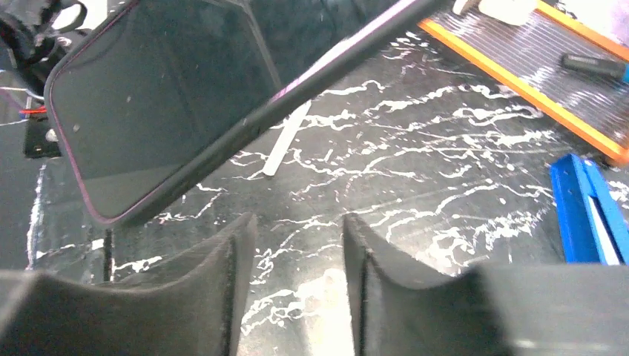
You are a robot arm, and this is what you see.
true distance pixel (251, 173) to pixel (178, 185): 25 centimeters
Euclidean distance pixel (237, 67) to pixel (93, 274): 30 centimeters
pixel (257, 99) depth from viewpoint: 10 centimeters
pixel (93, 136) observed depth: 12 centimeters
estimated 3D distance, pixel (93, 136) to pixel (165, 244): 23 centimeters
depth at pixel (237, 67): 10 centimeters
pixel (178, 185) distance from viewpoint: 11 centimeters
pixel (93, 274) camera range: 30 centimeters
